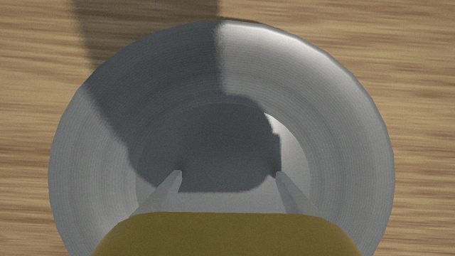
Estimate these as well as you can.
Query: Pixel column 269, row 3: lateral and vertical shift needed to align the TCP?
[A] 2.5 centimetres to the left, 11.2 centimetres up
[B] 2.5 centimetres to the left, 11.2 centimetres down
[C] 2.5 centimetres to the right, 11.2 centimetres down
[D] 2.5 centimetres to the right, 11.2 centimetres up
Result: [D]
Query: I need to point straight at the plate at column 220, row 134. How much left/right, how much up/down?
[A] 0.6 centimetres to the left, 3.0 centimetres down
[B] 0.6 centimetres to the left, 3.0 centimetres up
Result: [B]
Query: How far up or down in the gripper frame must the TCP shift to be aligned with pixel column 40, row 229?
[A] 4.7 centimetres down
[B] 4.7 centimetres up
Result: [A]
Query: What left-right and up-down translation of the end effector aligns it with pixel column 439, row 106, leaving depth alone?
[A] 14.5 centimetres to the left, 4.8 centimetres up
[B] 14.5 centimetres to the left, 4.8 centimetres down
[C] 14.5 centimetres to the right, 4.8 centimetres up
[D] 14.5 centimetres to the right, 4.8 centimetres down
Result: [C]
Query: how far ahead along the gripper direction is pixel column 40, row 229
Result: 0.5 centimetres.
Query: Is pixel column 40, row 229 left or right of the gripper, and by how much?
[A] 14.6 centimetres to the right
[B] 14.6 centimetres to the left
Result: [B]
